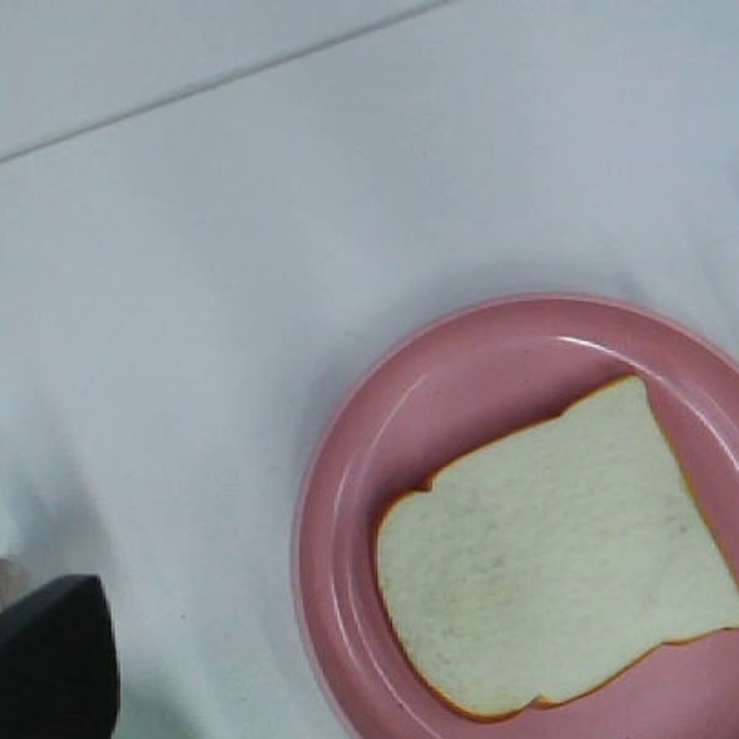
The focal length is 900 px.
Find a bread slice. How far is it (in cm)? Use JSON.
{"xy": [555, 555], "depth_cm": 34.6}
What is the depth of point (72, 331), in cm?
37.3
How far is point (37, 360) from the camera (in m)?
0.371
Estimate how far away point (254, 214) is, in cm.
38.7
